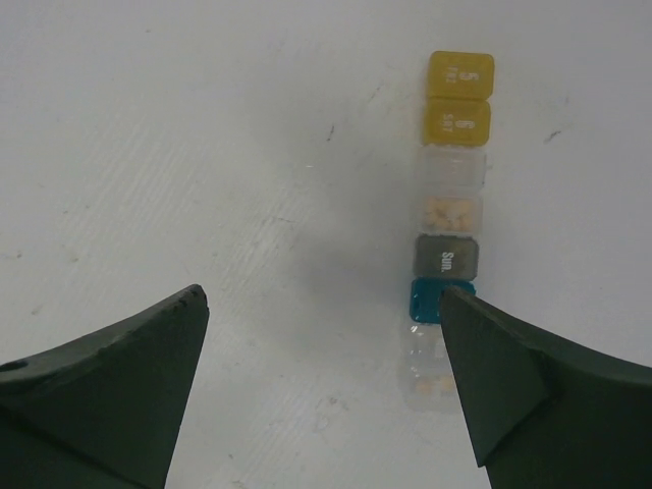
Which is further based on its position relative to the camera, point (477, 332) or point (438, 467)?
point (438, 467)

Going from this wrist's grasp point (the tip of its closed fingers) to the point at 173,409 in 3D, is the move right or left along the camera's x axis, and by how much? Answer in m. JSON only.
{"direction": "left", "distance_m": 0.044}

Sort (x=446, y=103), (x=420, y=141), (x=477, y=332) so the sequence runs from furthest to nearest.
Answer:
(x=420, y=141) → (x=446, y=103) → (x=477, y=332)

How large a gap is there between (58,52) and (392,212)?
267 millimetres

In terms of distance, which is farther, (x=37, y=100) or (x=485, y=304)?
(x=37, y=100)

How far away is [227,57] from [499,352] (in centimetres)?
26.6

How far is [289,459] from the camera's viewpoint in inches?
11.14

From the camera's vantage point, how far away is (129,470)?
0.09 metres

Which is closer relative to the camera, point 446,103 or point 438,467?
point 446,103

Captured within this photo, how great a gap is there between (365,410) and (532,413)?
0.696ft

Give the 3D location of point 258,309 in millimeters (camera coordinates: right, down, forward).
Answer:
(-49, 44, 282)

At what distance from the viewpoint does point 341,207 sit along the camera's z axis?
0.28 metres

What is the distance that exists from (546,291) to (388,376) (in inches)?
4.88

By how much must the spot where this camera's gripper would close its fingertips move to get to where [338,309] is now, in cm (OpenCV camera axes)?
(0.9, 2.6, 13.0)

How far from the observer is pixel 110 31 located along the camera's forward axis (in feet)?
0.93

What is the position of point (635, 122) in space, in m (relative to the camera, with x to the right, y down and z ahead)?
(0.209, -0.085, 0.266)

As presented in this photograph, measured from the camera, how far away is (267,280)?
28.1cm

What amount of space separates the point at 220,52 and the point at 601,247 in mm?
298

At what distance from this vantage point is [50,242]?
0.946 ft

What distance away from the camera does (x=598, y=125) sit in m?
0.27

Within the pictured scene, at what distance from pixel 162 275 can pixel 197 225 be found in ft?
0.14

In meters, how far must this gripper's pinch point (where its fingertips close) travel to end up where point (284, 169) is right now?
0.15

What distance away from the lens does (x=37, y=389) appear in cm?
6.2

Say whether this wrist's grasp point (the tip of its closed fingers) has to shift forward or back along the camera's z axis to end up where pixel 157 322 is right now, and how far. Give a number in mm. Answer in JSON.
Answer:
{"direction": "back", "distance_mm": 44}

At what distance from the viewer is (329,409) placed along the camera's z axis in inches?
11.06

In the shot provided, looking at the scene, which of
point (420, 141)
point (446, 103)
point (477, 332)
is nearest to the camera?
point (477, 332)

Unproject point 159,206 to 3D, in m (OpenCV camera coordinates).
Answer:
(-0.121, -0.029, 0.284)
